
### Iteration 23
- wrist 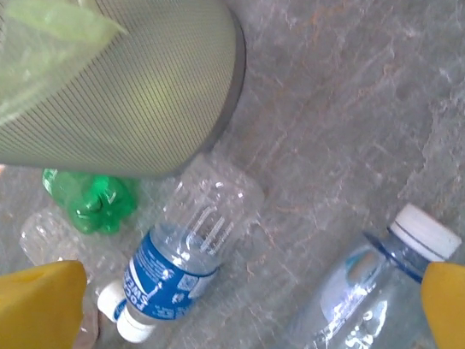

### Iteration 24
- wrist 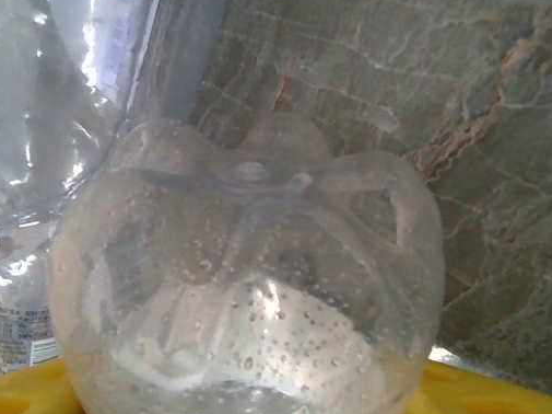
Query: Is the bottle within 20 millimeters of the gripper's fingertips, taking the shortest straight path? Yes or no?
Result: No
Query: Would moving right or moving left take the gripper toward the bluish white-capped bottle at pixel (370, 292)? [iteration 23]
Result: Right
